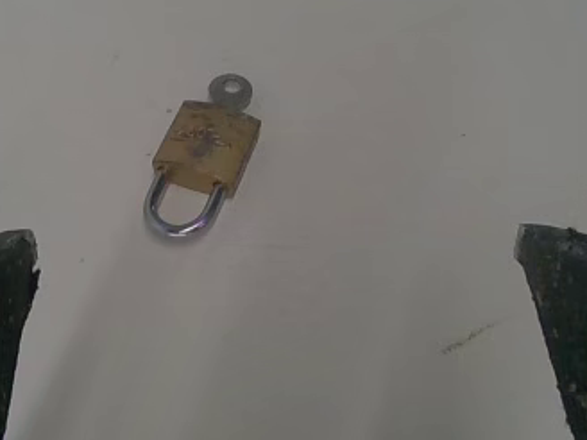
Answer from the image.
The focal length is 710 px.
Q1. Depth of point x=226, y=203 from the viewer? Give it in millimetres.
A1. ~188 mm

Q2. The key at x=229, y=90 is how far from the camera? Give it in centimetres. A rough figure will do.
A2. ~20 cm

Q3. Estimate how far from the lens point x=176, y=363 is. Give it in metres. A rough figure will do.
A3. ~0.17 m

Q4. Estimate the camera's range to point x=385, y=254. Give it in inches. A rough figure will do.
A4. ~7 in

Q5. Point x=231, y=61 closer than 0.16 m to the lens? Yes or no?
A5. no

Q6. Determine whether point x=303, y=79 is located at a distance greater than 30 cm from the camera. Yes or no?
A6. no

